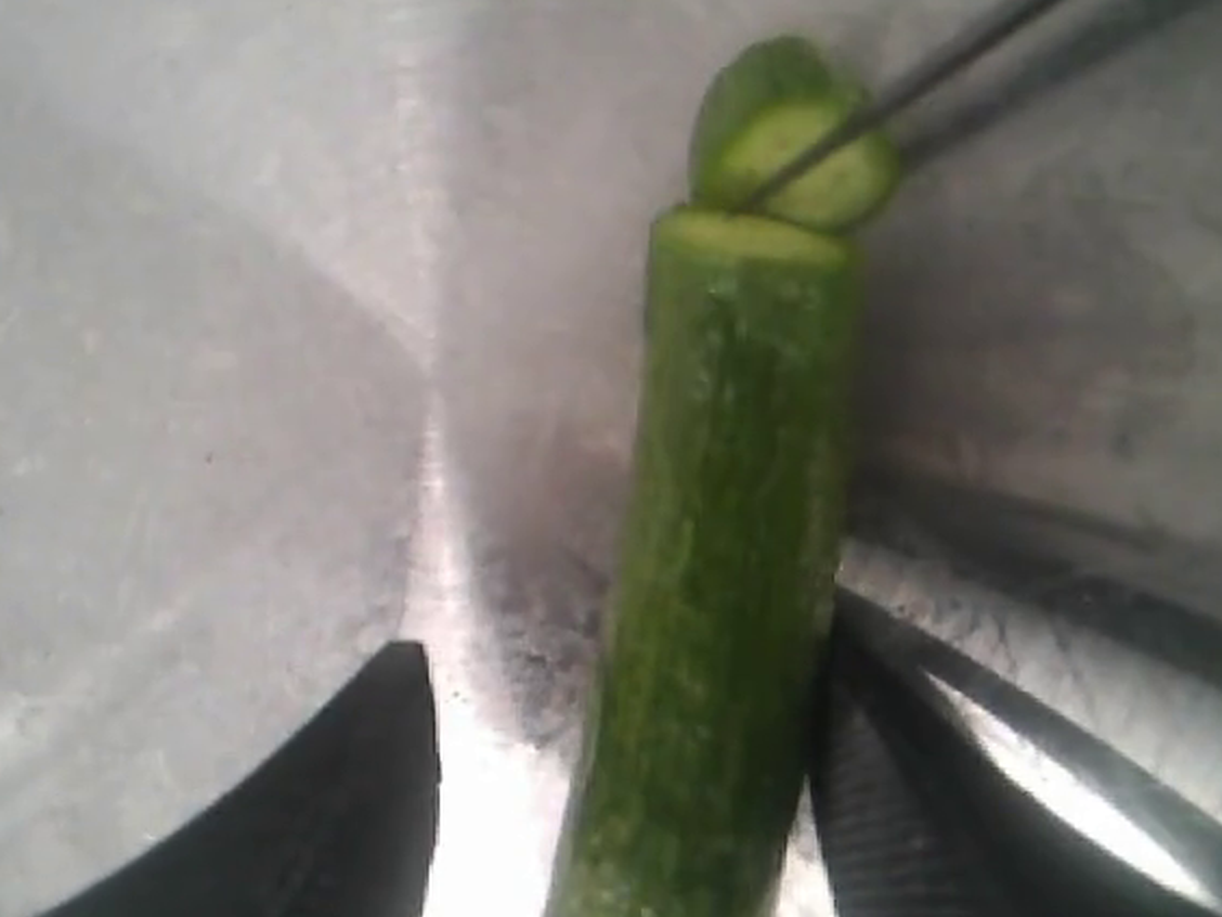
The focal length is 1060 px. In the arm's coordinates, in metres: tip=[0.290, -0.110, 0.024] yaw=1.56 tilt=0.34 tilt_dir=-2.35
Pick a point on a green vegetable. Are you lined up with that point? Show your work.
Green vegetable: at (687, 781)
Spot straight below the gripper: (629, 719)
Gap right in the image: about 0.010 m
Gap up in the image: about 0.002 m
Image right, in the arm's axes = (cos(yaw), sin(yaw)) = (cos(1.56), sin(1.56)) = (0.011, 1.000)
Image up, in the arm's axes = (-sin(yaw), cos(yaw)) = (-1.000, 0.011)
Move = gap right * image right + gap up * image up = 0.010 * (0.011, 1.000) + 0.002 * (-1.000, 0.011) = (-0.002, 0.010) m
Target = tip + move = (0.290, -0.110) + (-0.002, 0.010) = (0.288, -0.100) m
Distance to move = sqrt((-0.002)^2 + 0.010^2) = 0.010 m
Lined up (within 0.02 m)? 0.010 < 0.02, so yes
